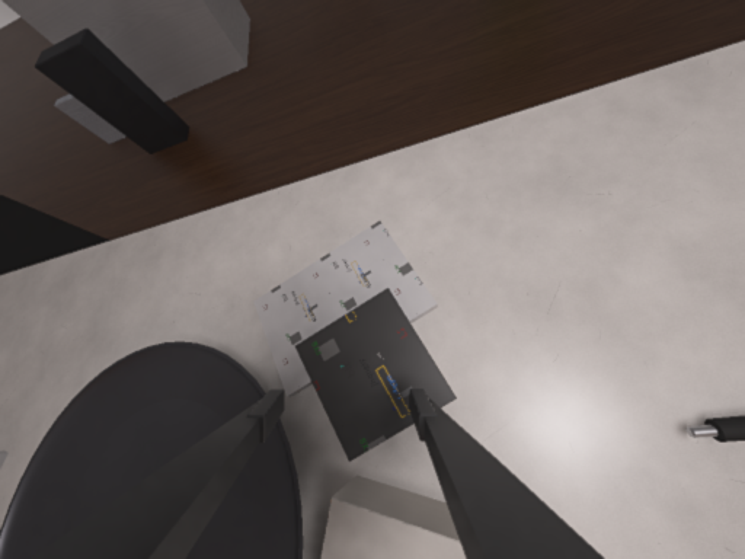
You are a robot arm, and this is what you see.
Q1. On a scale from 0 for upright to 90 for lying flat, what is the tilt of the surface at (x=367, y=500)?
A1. About 0 deg

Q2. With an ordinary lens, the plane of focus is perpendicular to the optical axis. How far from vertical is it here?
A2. About 64 deg

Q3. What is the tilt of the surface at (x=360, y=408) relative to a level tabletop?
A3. About 9 deg

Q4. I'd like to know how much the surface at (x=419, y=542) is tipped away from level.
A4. About 0 deg

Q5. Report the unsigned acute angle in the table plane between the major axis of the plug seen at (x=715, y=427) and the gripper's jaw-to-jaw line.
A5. About 7 deg

